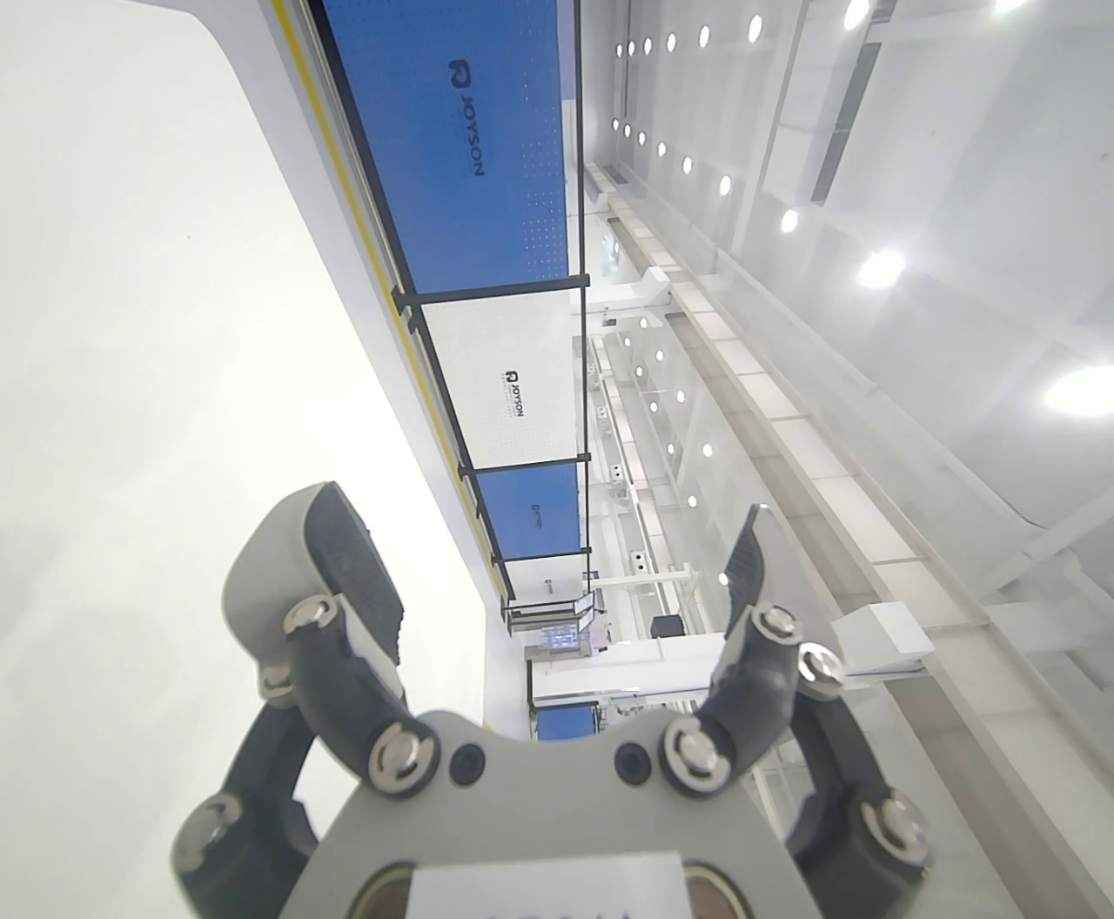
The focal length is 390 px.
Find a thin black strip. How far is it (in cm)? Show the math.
Position in the image: (570, 282)
Endpoints: (403, 301), (589, 280)
Apparent size = sqrt((589 - 403)**2 + (301 - 280)**2) = 187 px
Physical size ~ 98.5 cm
Depth = focal length * physical size / apparent size = 390 * 98.5 / 187 = 205.4 cm
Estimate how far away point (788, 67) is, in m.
3.557
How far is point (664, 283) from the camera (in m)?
5.516
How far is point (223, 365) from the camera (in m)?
0.248
